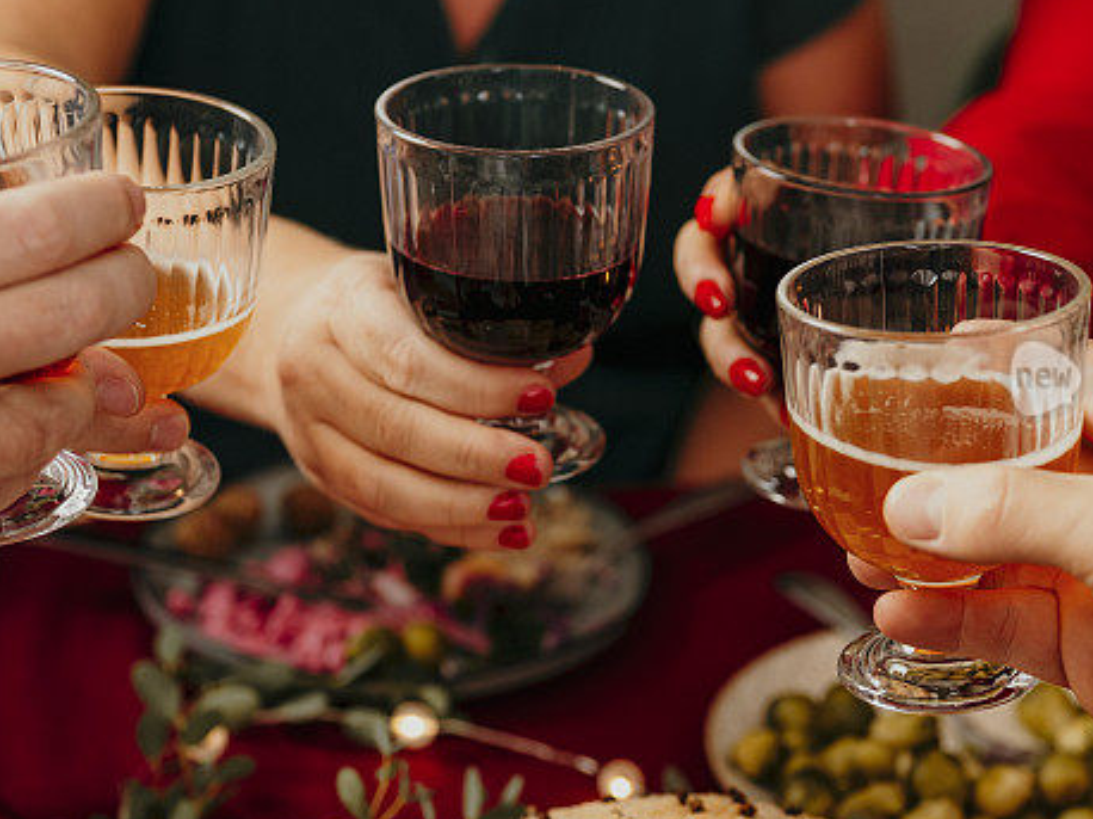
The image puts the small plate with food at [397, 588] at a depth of 115cm.
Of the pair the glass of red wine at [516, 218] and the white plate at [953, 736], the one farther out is the white plate.
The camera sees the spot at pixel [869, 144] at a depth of 101cm.
